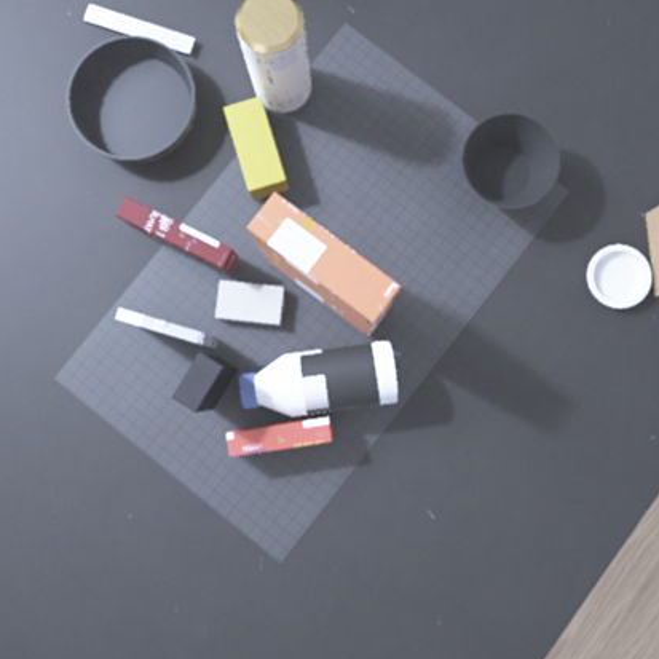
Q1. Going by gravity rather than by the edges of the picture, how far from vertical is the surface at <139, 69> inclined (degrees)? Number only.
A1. 90

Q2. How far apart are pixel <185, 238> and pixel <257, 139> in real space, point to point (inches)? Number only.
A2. 4.4

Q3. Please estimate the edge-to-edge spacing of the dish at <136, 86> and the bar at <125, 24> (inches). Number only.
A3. 0.3

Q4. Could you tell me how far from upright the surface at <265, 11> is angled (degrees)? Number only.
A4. 90

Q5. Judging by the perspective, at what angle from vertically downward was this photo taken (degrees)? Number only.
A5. 5

